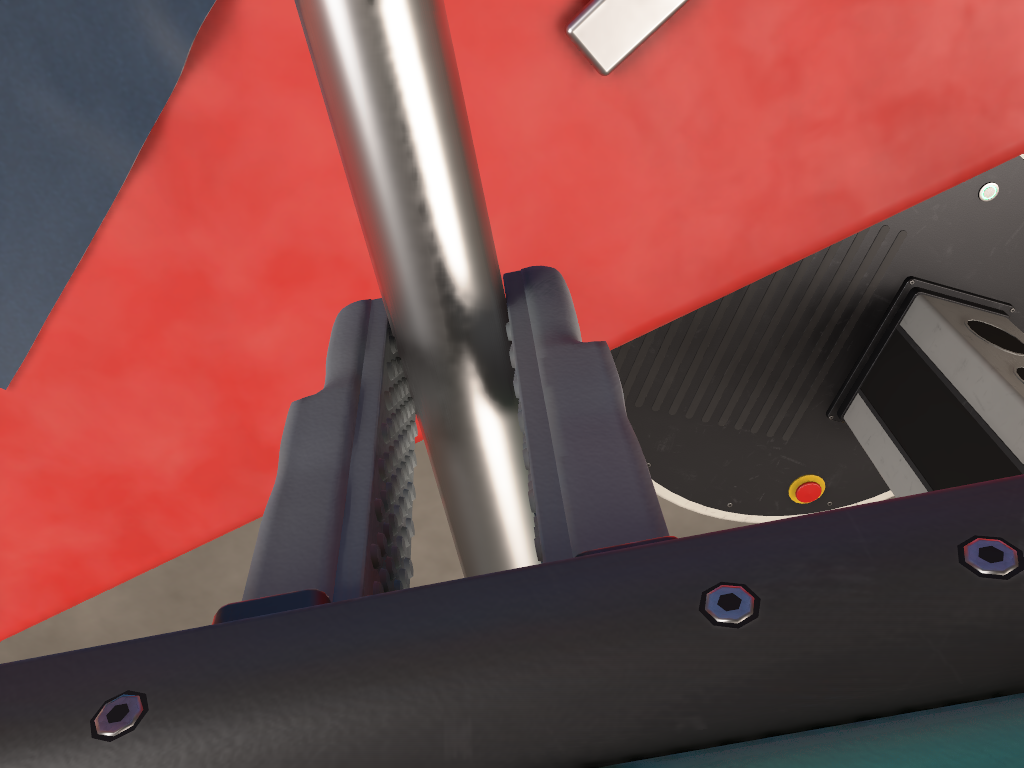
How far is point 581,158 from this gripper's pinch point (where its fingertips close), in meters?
0.223

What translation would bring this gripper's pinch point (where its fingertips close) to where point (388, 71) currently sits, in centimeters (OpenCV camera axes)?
(-0.7, -3.2, -4.4)

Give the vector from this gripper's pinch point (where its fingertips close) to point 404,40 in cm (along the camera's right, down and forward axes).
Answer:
(-0.4, -3.6, -4.6)

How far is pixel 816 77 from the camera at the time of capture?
35.7cm

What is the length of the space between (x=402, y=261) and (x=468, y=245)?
10 mm

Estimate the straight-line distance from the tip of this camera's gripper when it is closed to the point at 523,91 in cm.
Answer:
21.5

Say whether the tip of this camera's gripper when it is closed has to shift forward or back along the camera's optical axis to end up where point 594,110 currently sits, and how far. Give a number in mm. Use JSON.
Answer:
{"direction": "forward", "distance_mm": 193}

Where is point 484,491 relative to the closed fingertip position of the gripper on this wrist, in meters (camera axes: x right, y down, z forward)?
(0.005, 0.029, -0.004)

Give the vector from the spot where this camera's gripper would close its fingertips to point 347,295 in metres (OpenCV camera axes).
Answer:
(-0.062, -0.029, 0.230)

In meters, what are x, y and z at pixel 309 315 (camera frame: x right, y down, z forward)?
(-0.090, -0.030, 0.398)

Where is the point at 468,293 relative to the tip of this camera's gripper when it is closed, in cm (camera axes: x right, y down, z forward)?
(0.3, -0.4, -2.4)

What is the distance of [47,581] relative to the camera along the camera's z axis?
1.551 feet

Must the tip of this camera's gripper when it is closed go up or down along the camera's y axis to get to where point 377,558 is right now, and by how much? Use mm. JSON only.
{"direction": "down", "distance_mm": 30}

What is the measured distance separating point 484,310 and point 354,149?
3.2 cm

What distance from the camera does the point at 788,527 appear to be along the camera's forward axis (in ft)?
0.253

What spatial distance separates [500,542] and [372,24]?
0.305ft

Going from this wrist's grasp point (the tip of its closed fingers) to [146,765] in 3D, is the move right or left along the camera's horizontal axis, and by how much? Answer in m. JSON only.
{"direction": "left", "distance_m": 0.018}

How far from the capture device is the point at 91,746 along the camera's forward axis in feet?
0.234

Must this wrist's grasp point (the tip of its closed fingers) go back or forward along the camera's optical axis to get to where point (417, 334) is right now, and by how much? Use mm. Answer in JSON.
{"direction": "back", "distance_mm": 21}

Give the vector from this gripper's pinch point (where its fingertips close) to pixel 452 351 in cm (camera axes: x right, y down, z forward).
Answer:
(0.0, 0.5, -2.0)
